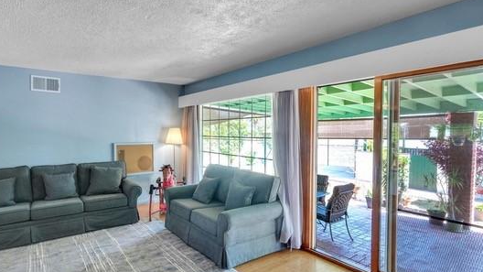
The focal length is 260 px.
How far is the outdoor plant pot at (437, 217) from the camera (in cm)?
237.7
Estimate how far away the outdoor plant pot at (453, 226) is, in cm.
227.5
